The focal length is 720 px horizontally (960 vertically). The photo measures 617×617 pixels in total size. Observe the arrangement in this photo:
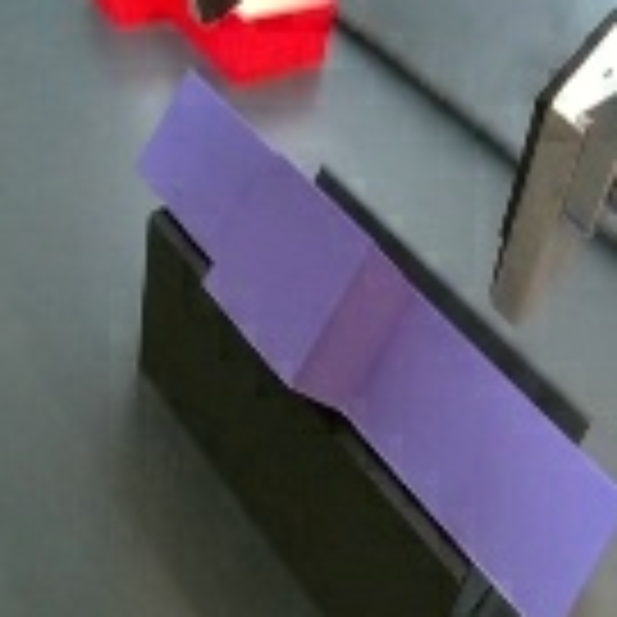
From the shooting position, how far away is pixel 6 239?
26.7 centimetres

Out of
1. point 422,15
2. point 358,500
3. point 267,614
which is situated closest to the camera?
point 358,500

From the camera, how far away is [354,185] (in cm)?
34.4

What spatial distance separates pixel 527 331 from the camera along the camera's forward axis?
12.09 inches

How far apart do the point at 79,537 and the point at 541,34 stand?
0.316 metres

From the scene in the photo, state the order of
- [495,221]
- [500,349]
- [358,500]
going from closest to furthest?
[358,500] < [500,349] < [495,221]

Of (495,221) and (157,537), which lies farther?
(495,221)

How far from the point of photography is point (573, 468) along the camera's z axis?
0.529ft

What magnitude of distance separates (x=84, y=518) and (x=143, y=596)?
26 mm

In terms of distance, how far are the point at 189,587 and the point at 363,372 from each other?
6.9 centimetres

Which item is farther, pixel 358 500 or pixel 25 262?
pixel 25 262

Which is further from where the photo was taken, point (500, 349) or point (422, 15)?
point (422, 15)

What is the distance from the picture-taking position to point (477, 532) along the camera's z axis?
0.167 meters

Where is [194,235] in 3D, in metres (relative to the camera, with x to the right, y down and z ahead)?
(-0.034, -0.016, 0.213)

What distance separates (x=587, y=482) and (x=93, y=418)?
0.147m

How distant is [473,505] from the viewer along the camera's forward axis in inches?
6.64

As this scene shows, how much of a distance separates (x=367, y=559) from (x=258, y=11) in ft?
0.804

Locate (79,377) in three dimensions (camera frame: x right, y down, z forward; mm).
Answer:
(-75, 17, 237)

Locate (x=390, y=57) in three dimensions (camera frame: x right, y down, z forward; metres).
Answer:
(0.050, -0.114, 0.427)

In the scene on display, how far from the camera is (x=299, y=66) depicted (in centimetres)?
40.2

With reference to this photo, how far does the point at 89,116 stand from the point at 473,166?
19.8 centimetres

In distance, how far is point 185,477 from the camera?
0.224m

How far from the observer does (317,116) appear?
37.6 cm
